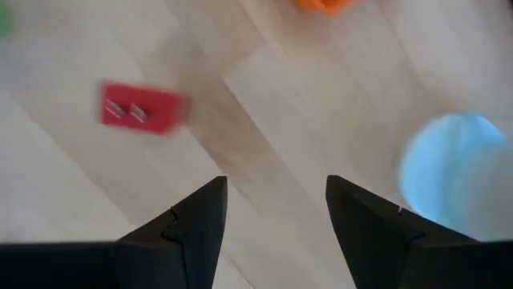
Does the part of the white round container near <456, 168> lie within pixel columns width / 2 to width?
Yes

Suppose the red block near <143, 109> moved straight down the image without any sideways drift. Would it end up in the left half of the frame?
Yes

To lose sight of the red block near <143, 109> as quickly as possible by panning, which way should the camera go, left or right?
Right

